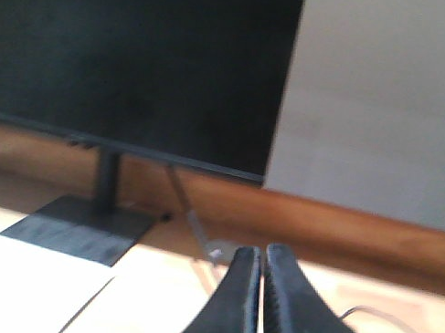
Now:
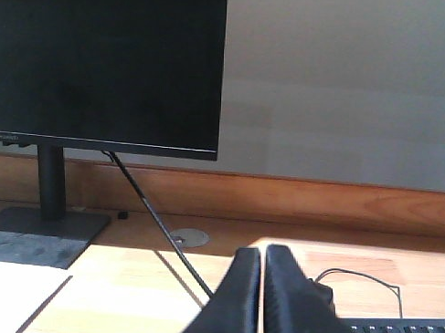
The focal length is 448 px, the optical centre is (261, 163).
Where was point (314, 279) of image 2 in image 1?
[340, 315]
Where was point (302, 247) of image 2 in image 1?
[332, 279]
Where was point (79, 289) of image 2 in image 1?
[122, 289]
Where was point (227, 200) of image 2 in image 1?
[266, 217]
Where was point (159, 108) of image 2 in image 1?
[216, 132]
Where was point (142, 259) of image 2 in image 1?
[180, 266]
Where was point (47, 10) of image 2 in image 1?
[127, 28]
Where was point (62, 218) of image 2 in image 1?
[112, 213]
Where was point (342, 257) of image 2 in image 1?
[370, 296]
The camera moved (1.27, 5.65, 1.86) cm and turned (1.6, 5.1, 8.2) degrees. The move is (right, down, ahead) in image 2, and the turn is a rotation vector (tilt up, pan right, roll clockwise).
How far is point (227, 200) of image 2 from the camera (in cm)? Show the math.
Same point in image 1: (266, 217)
Lens distortion: small
Corrected for the turn = (266, 217) rotated by (-1.6, -5.1, -8.2) degrees = (235, 231)
Shift in y = 231 − 200 = 31 px
Pixels from centre = 231 − 163 = 68 px
Depth = (focal length × move down − pixels from centre × move ahead) / shift = (448 × 5.65 − 68 × 1.86) / 31 = (2531.2 − 126.48) / 31 = 2404.72 / 31 = 77.6 cm
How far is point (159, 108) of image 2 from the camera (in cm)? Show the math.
Same point in image 1: (216, 132)
Lens distortion: small
Corrected for the turn = (216, 132) rotated by (-1.6, -5.1, -8.2) degrees = (172, 154)
Shift in y = 154 − 108 = 46 px
Pixels from centre = 154 − 163 = -9 px
Depth = (focal length × move down − pixels from centre × move ahead) / shift = (448 × 5.65 − (-9) × 1.86) / 46 = (2531.2 − (-16.74)) / 46 = 2547.94 / 46 = 55.4 cm
